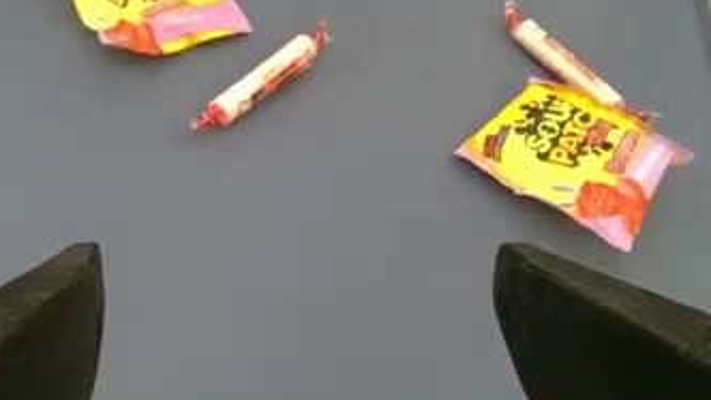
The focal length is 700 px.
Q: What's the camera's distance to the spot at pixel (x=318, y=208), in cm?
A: Close to 28.1 centimetres.
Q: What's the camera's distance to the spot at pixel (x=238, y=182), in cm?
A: Close to 27.7 centimetres.
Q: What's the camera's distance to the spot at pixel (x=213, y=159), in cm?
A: Close to 28.1 centimetres.
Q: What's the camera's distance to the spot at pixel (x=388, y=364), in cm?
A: Close to 25.3 centimetres.
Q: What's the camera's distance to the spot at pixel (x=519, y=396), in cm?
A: Close to 26.0 centimetres.
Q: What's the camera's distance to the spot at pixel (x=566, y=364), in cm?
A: Close to 9.4 centimetres.
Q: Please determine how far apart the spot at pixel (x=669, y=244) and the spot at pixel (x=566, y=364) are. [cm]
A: Roughly 24.9 centimetres in a straight line.
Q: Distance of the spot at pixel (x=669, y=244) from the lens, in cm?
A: Somewhere near 32.0 centimetres.
